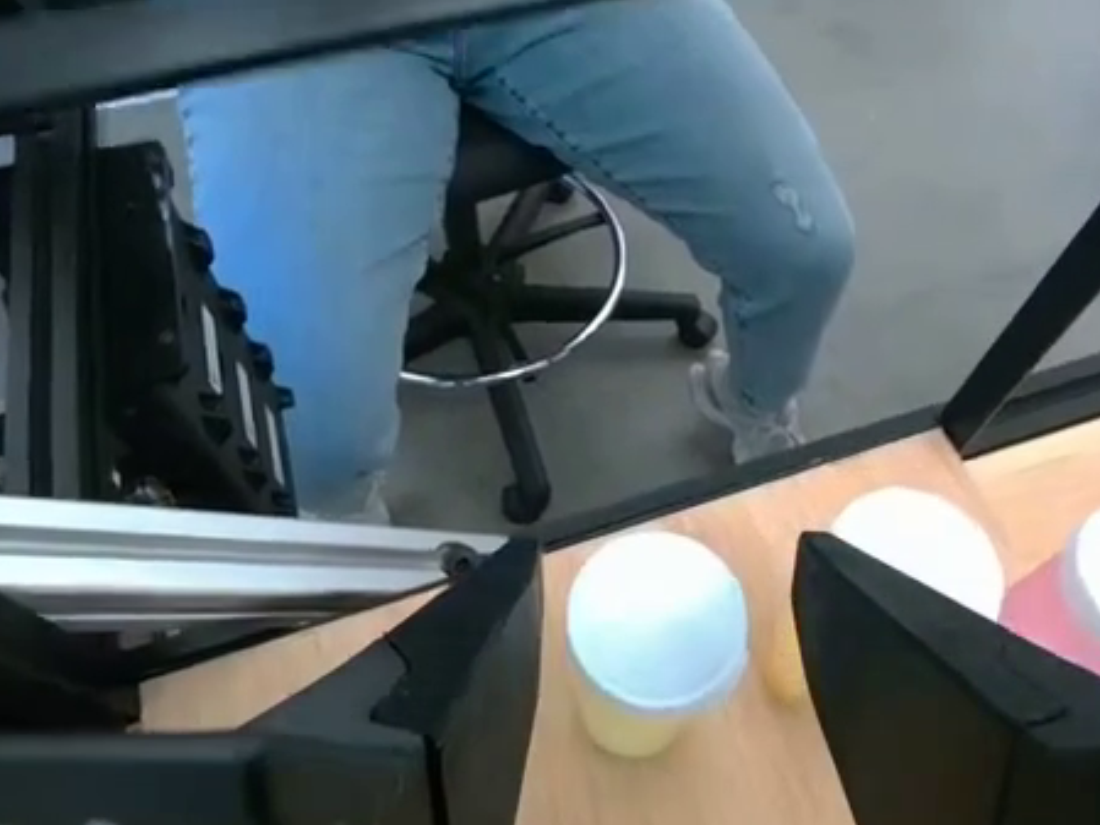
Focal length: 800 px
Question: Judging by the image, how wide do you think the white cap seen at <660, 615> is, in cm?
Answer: 2.5 centimetres.

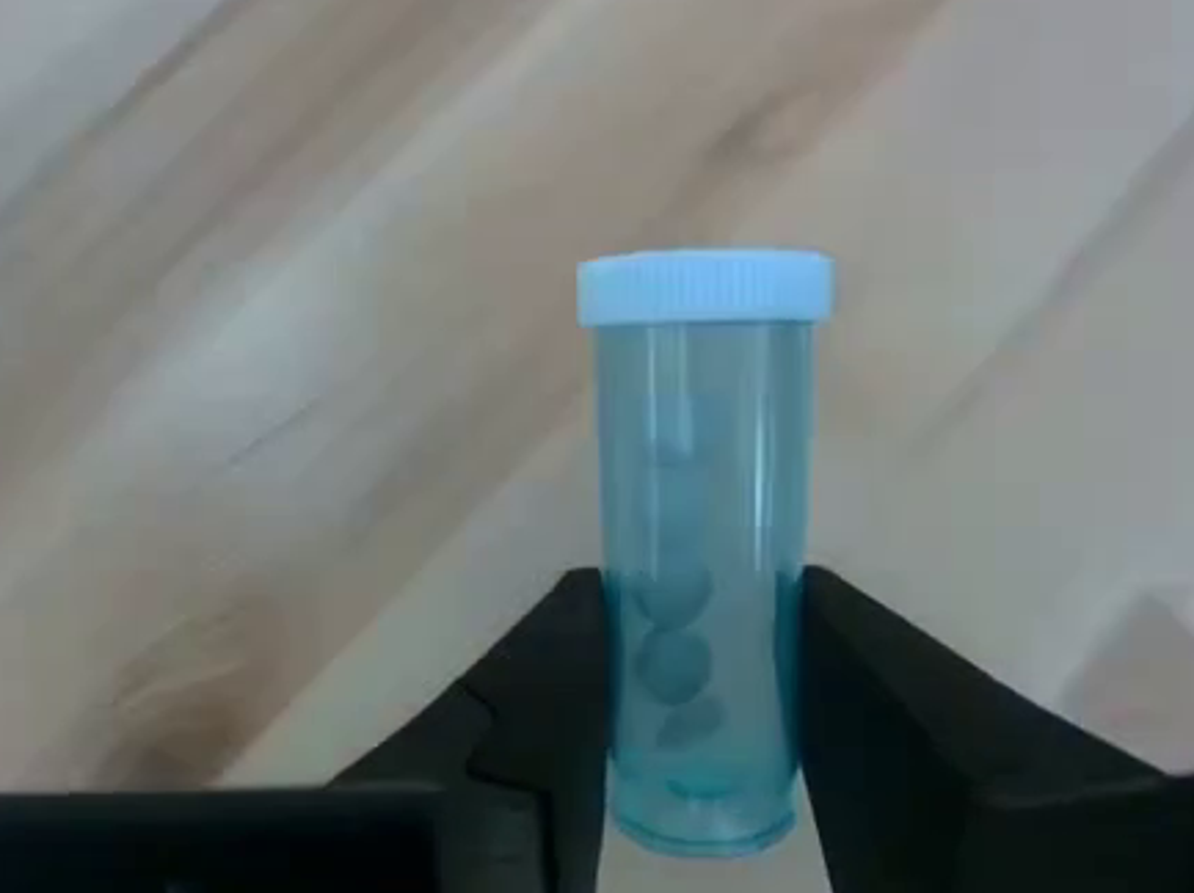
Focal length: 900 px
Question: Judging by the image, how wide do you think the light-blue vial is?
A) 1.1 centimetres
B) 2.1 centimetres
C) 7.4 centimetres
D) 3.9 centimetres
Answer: B) 2.1 centimetres

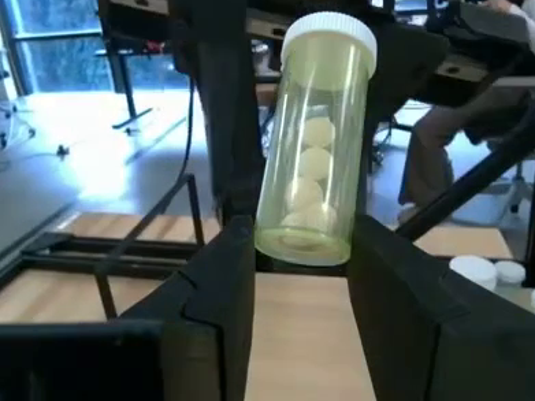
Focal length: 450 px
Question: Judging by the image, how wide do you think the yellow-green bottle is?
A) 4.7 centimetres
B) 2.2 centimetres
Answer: B) 2.2 centimetres

